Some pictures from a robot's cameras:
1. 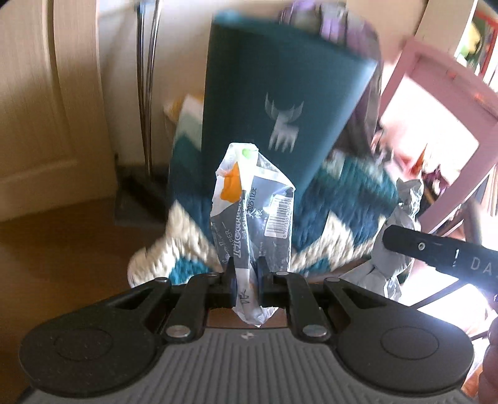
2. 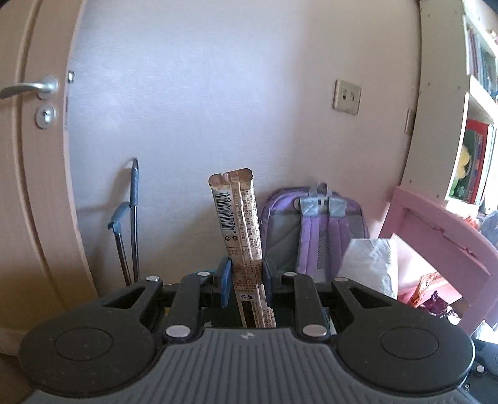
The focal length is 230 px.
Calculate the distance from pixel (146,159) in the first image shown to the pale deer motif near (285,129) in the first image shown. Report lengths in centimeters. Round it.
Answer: 60
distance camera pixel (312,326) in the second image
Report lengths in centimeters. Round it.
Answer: 6
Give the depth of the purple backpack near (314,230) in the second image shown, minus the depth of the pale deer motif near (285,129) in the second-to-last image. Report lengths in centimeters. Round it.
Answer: 27
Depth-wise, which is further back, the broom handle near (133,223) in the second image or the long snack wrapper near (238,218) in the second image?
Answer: broom handle
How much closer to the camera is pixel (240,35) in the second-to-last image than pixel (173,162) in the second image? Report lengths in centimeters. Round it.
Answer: 35
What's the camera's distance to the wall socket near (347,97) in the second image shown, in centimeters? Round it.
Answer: 54
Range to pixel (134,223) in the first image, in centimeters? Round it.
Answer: 77
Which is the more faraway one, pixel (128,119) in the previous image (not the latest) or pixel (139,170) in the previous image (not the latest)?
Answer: pixel (139,170) in the previous image (not the latest)
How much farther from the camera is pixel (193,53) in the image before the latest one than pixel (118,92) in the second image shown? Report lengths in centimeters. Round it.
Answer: 10
